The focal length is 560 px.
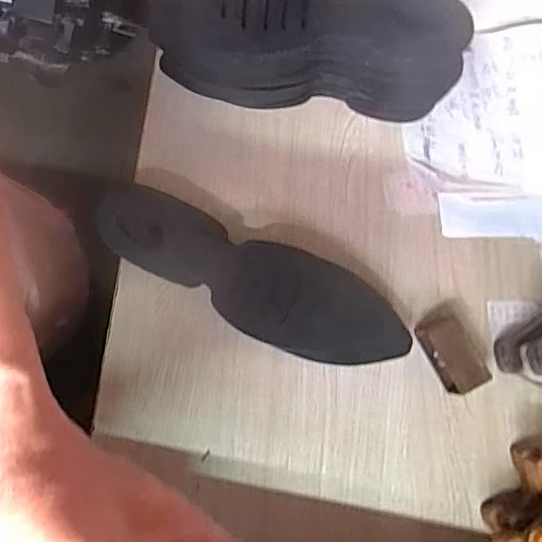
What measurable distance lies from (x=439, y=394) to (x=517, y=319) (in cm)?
11.6

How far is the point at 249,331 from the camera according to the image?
56.6 cm

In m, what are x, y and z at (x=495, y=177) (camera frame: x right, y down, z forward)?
(0.243, -0.109, 0.643)

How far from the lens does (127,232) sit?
1.761ft

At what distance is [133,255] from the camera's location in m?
0.545

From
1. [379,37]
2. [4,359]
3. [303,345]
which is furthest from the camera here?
[303,345]

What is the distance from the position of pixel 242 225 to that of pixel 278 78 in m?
0.159

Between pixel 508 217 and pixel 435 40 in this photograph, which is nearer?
pixel 435 40

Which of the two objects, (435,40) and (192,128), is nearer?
(435,40)

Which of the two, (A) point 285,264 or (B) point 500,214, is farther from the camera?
(B) point 500,214

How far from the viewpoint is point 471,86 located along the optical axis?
2.149 ft

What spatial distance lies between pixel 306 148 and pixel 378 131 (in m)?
0.086

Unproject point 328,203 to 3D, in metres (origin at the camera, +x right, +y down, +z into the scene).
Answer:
(0.060, -0.077, 0.617)

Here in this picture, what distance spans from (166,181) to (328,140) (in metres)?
0.186

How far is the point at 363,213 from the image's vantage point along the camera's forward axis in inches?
24.48

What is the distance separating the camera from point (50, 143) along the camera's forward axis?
1.265 meters

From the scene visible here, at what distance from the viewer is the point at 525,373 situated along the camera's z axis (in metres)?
0.589

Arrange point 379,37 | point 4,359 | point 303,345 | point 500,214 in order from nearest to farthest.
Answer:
point 4,359 < point 379,37 < point 303,345 < point 500,214

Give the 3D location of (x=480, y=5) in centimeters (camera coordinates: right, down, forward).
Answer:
(24.8, -32.1, 66.9)

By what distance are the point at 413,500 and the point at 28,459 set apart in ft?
1.481

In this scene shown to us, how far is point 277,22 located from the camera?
1.576 ft

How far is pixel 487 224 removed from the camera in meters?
0.640

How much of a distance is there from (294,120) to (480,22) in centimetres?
26.6
